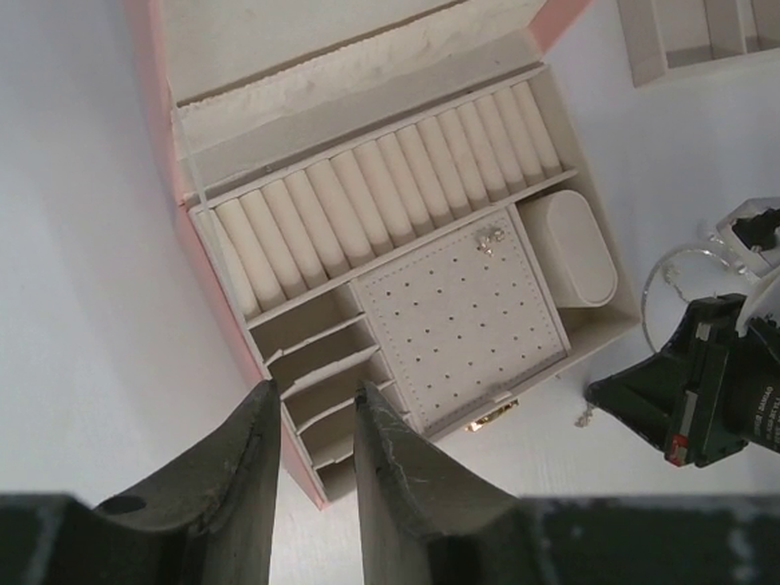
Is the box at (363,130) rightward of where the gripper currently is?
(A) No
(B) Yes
B
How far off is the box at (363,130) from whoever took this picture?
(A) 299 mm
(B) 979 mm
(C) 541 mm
A
